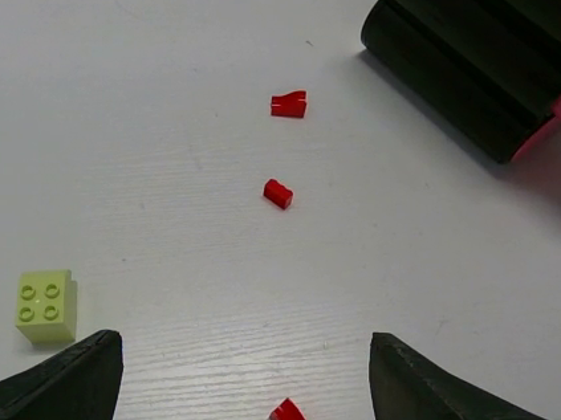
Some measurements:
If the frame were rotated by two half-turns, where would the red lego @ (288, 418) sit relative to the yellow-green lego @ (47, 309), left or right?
right
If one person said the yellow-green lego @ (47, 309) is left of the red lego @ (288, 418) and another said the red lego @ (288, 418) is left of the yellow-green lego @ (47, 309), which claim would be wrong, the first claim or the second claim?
the second claim
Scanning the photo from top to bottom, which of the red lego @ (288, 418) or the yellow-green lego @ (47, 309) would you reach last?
the red lego
